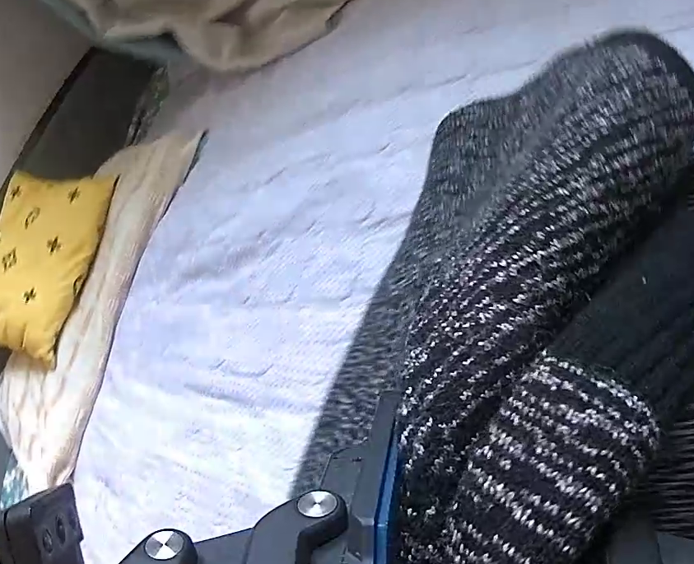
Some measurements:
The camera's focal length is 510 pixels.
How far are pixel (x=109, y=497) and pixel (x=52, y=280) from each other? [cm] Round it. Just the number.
40

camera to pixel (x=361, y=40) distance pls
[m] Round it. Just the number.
0.59

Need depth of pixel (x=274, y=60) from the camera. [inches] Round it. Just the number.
29

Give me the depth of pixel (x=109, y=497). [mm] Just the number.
565

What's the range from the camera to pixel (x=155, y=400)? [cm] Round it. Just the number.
57

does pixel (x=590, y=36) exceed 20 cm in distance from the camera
Yep

